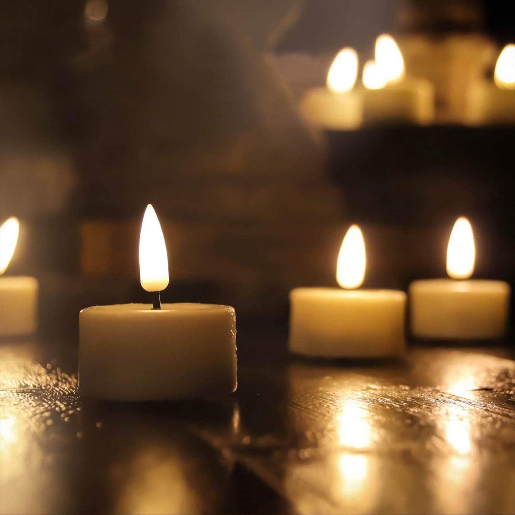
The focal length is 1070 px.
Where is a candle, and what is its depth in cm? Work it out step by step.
Location: (156, 340)
Edge pixels: (80, 331), (235, 349)
Apparent size = √((235 − 80)² + (349 − 331)²) = 156 px
Real size ≈ 3.8 cm
Distance from the camera = focal length × real size / apparent size = 1070 × 3.8 / 156 = 26.1 cm
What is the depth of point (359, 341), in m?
0.334
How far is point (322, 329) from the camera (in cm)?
33.6
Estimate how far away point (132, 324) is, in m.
0.259
